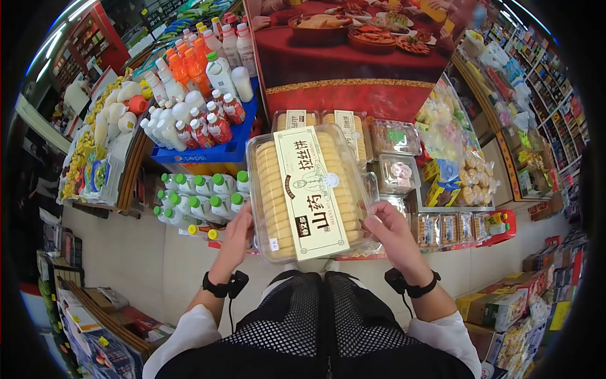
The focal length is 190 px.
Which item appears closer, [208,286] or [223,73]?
[208,286]

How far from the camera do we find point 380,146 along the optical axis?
0.78 m

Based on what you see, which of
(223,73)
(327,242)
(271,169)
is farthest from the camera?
(223,73)

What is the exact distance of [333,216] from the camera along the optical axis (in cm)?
32.1

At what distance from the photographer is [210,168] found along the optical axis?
862 mm

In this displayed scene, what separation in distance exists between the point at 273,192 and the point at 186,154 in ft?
1.80

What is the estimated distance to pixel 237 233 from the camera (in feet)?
1.09

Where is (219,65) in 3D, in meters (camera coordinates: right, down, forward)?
(-0.283, -0.449, 0.545)

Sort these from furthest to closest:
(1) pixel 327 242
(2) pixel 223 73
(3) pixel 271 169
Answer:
(2) pixel 223 73
(3) pixel 271 169
(1) pixel 327 242

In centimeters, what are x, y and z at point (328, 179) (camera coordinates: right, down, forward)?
(5.4, -2.0, 34.7)

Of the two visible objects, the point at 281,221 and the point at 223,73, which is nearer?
the point at 281,221

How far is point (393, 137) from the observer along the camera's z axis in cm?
77.7

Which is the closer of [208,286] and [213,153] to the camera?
[208,286]

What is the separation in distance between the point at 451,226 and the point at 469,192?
20.0 centimetres

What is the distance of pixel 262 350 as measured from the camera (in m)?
0.19

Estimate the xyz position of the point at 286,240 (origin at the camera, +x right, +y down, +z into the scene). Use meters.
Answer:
(-0.020, 0.081, 0.312)

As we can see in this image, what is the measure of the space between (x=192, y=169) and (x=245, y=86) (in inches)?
19.14

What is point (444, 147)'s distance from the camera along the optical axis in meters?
0.66

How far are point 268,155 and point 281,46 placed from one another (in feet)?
1.46

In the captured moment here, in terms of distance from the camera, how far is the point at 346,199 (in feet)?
1.11

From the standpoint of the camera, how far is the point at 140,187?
4.302ft

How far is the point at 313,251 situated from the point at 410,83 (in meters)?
0.71

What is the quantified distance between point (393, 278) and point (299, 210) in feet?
0.77
